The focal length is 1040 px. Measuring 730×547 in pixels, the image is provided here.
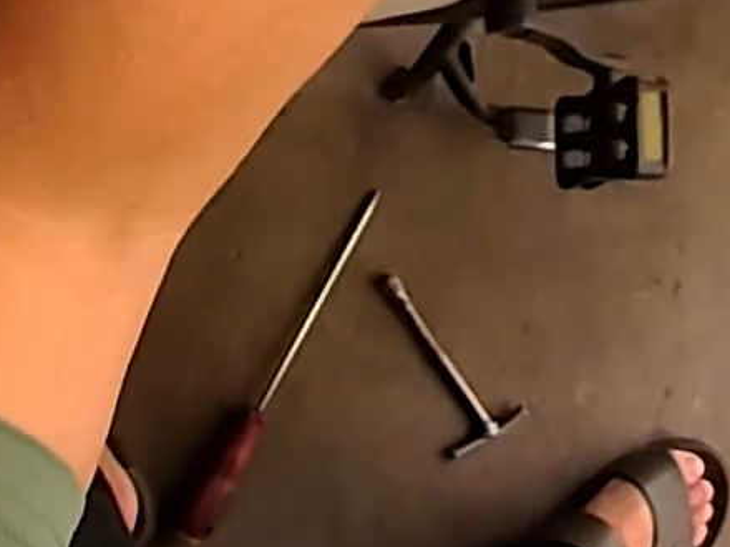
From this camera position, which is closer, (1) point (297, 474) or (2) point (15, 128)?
(2) point (15, 128)

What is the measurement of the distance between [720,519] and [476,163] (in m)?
0.361

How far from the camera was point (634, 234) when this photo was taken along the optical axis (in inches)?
35.00

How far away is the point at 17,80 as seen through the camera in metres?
0.179

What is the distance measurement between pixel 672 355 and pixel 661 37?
26.9cm

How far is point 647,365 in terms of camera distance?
880 mm

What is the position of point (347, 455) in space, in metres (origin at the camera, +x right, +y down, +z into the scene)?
(-0.014, 0.148, 0.851)

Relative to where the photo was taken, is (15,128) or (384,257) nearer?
(15,128)

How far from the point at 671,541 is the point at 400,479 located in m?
0.224

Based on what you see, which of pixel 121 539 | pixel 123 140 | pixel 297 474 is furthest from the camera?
pixel 297 474

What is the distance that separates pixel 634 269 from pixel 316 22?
72.6cm

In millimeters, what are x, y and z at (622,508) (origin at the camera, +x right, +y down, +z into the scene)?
(204, 186, 834)

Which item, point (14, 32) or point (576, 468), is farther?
point (576, 468)

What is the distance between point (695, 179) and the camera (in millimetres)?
900

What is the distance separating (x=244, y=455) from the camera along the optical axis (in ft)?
2.725

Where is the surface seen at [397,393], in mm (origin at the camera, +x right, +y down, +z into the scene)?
(27, 99, 862)

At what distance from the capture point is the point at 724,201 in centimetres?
90.7

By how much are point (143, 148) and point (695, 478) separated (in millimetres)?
762

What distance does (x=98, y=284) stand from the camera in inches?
8.38

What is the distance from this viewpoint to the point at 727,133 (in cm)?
90.2

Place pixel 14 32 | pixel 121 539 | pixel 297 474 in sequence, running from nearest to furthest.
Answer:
pixel 14 32 → pixel 121 539 → pixel 297 474

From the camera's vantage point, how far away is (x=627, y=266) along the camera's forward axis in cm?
88.6

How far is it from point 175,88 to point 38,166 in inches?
1.14
